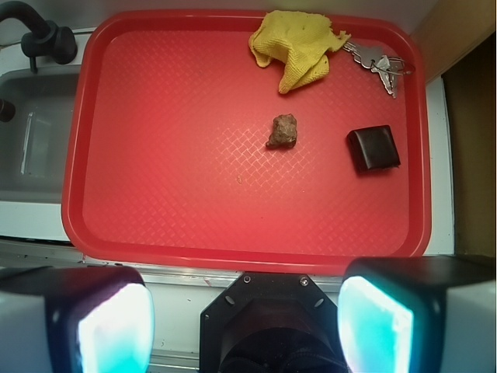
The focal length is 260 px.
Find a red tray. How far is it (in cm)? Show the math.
Location: (156, 233)
Endpoints: (71, 131), (428, 150)
Size in pixels = sqrt((428 - 71)^2 + (150 - 131)^2) = 358 px
True size ≈ 41.9 cm
Depth = focal length * true size / size in pixels = 260 * 41.9 / 358 = 30.4 cm
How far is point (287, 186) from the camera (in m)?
0.297
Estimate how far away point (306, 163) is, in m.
0.300
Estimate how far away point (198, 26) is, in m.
0.315
